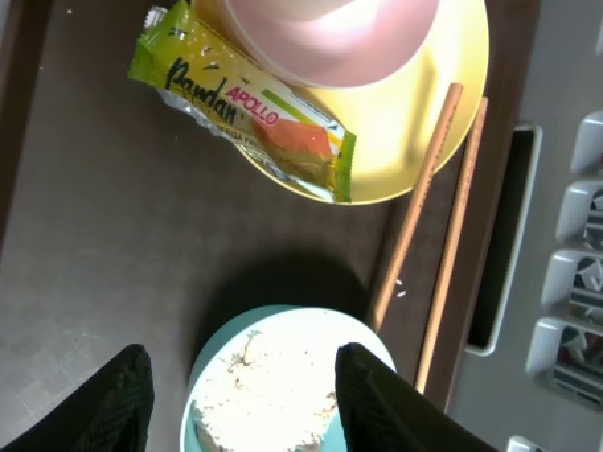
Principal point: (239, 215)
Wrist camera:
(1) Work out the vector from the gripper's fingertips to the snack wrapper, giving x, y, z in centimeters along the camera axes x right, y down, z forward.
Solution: (-1.3, -9.7, 11.0)
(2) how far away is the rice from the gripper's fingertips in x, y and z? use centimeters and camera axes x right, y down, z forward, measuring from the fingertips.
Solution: (1.5, 7.7, 15.3)
